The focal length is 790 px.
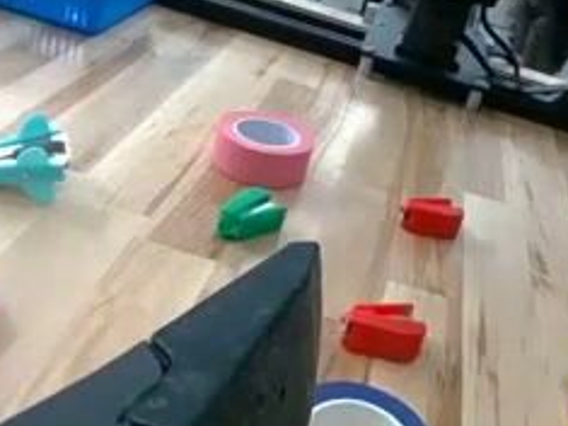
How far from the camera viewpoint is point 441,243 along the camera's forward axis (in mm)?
511

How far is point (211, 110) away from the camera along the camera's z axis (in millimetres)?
613

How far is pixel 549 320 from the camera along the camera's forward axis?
45.6 cm

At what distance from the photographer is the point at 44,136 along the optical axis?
1.465 feet

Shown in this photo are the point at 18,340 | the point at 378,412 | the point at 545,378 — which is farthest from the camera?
the point at 545,378

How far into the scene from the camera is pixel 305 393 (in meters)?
0.10

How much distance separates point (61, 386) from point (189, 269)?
106 mm

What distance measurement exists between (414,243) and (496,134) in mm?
260

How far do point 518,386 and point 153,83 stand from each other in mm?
377

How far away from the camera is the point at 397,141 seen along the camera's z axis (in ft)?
2.11

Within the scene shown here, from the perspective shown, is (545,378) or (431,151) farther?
(431,151)

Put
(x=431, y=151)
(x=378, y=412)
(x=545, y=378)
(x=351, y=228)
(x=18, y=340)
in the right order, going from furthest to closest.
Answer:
(x=431, y=151) > (x=351, y=228) > (x=545, y=378) > (x=18, y=340) > (x=378, y=412)

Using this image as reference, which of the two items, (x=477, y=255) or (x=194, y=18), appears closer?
(x=477, y=255)

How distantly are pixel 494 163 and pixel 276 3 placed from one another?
12.72 inches

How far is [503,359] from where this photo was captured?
41.3 centimetres

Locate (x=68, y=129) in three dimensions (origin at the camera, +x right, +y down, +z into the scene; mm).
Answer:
(-138, -55, 536)

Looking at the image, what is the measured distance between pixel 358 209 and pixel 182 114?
0.16 m

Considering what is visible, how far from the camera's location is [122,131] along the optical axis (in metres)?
0.55

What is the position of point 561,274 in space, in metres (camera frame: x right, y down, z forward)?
(0.187, 0.042, 0.509)

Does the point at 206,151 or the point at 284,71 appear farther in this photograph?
the point at 284,71

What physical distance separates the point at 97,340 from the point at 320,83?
0.42 m

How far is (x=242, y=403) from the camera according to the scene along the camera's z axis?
72 millimetres

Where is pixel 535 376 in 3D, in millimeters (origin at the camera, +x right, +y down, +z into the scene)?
(133, 87, 405)
